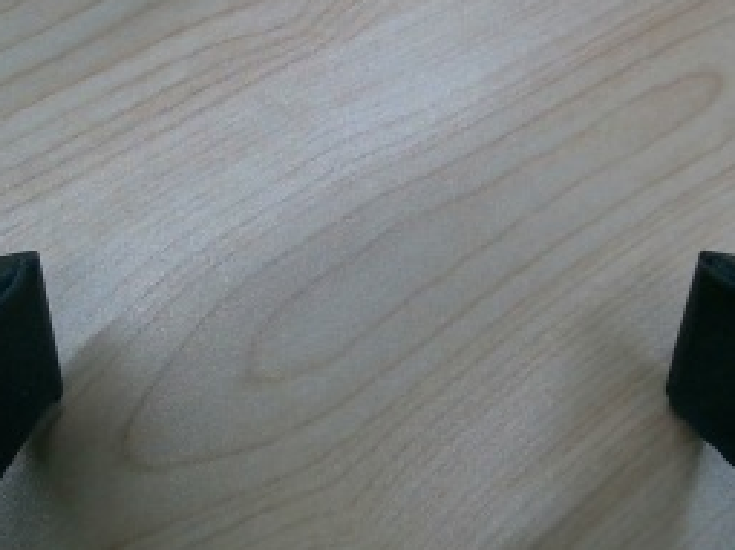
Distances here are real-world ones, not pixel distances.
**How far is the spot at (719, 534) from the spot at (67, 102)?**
12.4 centimeters

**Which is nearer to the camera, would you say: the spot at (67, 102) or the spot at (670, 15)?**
the spot at (67, 102)

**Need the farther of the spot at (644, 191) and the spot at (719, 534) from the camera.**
the spot at (644, 191)

